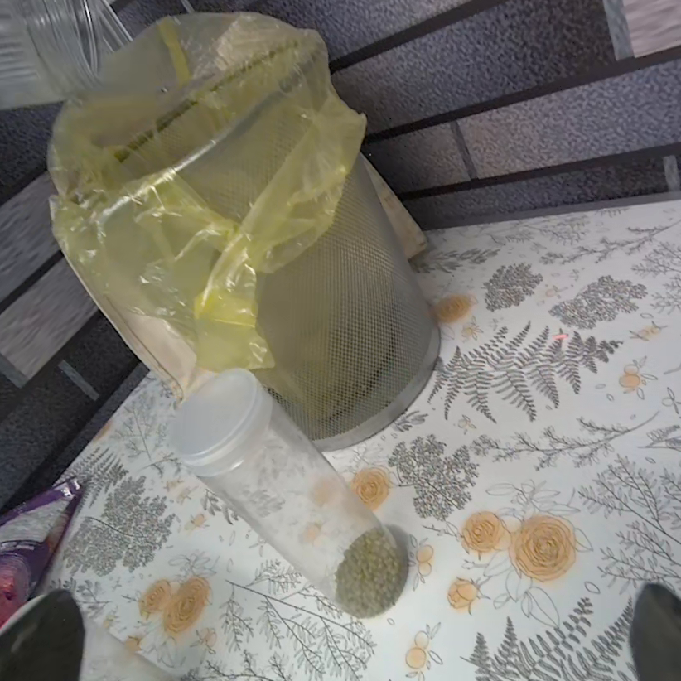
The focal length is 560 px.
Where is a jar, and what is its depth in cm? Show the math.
Pixel: (255, 460)
Opposite edges: (256, 530), (330, 465)
Apparent span = √((330 - 256)² + (530 - 465)²) = 98 px
Actual span ≈ 5.2 cm
Distance from the camera = focal length · actual span / apparent span = 560 · 5.2 / 98 = 29.7 cm
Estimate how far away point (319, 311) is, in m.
0.420
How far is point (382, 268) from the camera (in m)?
0.460
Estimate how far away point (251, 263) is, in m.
0.331
